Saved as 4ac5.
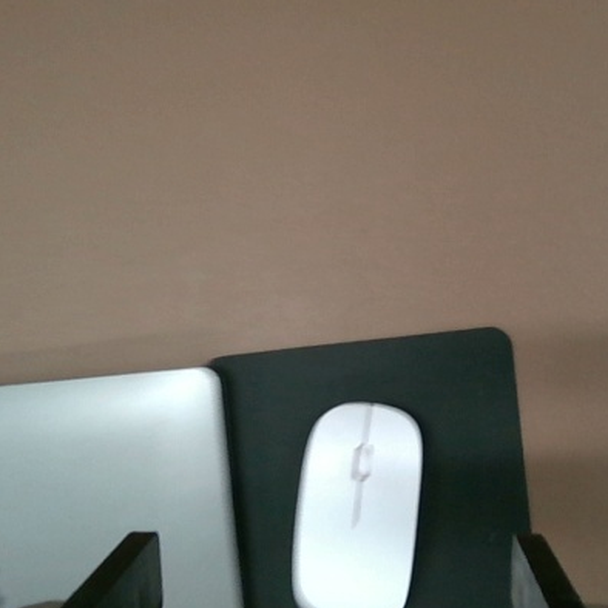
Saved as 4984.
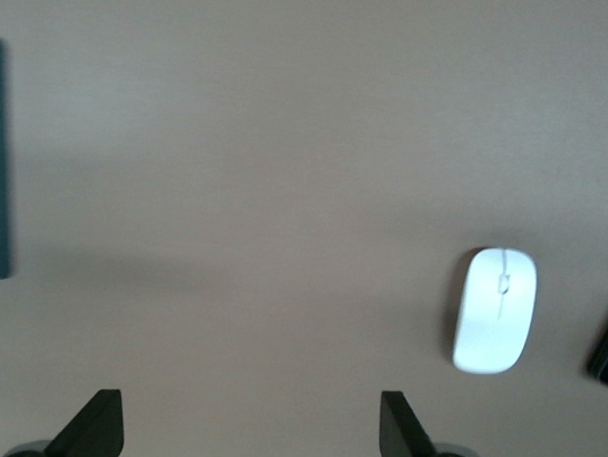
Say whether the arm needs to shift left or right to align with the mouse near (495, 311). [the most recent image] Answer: right
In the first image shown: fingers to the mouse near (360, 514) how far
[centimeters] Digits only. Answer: 13.8
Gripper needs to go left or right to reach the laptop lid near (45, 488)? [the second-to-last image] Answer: left
